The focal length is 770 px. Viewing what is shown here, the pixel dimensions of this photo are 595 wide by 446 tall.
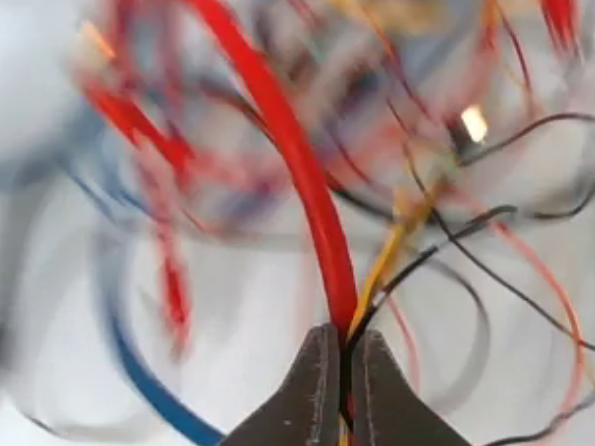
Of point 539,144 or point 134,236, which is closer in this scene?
point 539,144

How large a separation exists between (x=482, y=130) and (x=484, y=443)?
14.2cm

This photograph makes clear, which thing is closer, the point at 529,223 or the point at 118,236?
the point at 529,223

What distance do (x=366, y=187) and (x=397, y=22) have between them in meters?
0.083

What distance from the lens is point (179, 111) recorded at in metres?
0.412

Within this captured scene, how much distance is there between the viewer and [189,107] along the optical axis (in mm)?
410

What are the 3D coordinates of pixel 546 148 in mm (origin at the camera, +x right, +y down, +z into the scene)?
(113, -34, 342)

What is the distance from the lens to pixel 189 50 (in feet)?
1.366

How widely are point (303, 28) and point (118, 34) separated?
0.108m

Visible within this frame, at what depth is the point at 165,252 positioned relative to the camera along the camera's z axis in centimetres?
40.4

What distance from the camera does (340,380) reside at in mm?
114

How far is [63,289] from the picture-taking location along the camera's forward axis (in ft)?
1.386

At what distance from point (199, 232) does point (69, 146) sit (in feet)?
0.316

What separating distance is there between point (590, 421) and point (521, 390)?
0.032 meters

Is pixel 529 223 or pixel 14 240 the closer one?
pixel 529 223

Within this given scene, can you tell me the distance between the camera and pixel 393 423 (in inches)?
3.67

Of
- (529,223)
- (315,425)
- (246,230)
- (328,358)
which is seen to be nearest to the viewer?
(315,425)

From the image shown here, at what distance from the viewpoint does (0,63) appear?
1.516 ft

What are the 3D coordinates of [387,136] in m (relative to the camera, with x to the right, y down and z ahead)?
(0.044, -0.041, 0.368)

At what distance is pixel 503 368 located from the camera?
334 millimetres

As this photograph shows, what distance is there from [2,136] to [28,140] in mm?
18

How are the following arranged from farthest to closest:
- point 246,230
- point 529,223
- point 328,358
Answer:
1. point 246,230
2. point 529,223
3. point 328,358

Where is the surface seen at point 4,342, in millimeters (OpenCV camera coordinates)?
(-160, 66, 429)
